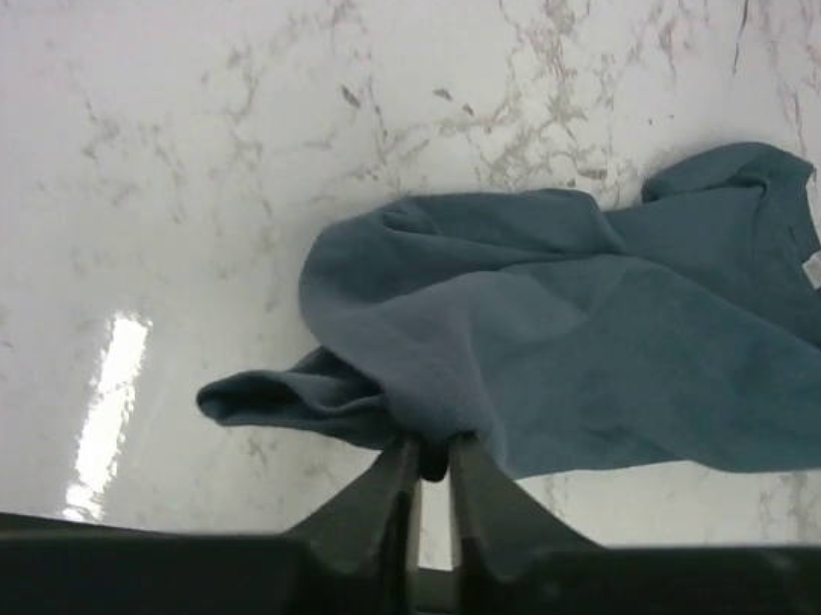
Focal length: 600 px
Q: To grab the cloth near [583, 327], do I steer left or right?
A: Right.
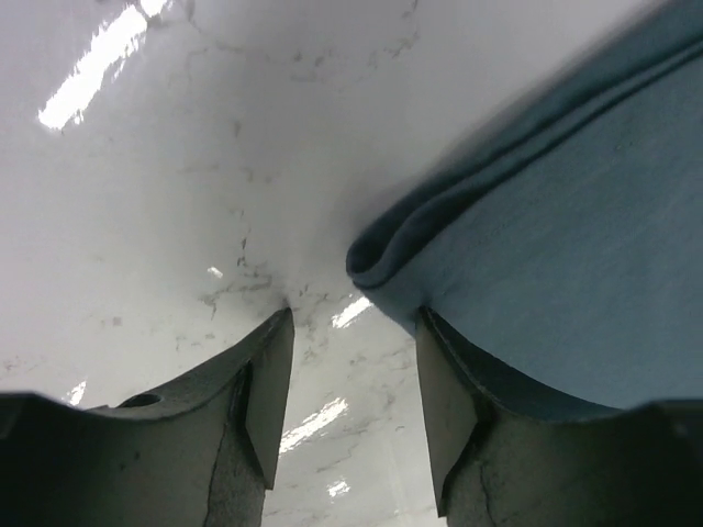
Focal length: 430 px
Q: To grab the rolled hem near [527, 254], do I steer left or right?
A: Right.
